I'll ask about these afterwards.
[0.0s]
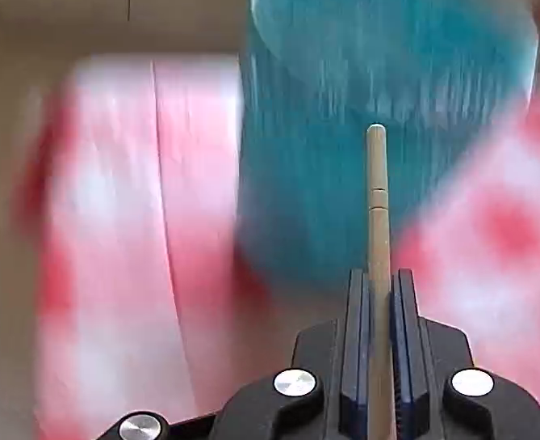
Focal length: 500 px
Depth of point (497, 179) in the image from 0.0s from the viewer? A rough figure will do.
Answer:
0.38 meters.
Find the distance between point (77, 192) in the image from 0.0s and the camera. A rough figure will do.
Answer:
0.31 meters.
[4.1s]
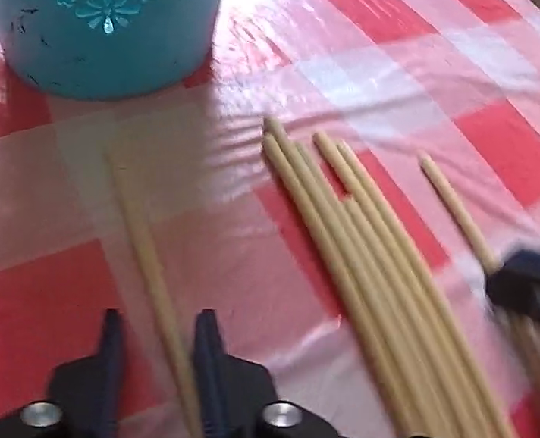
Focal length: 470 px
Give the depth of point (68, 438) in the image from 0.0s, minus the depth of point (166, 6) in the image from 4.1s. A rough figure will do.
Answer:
0.07 meters.
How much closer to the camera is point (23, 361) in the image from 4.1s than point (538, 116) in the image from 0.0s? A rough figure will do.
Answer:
0.33 meters.
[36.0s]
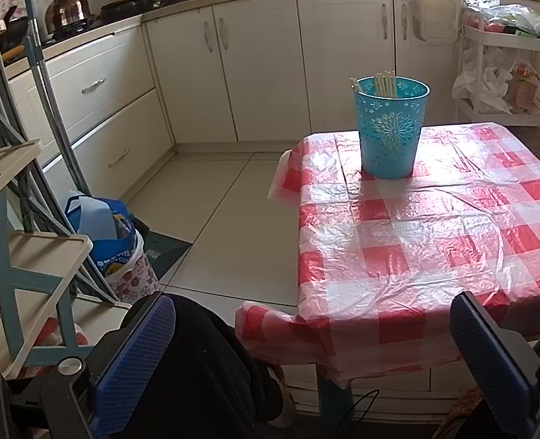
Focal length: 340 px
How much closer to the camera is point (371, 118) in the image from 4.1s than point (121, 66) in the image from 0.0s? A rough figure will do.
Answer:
0.87 meters.
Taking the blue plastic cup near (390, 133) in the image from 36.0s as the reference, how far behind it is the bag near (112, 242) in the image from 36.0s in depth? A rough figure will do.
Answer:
0.25 meters.
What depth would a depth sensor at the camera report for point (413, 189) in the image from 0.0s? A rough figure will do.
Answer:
0.20 meters.
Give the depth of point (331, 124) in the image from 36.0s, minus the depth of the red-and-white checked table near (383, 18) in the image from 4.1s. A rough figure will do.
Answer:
1.20 meters.
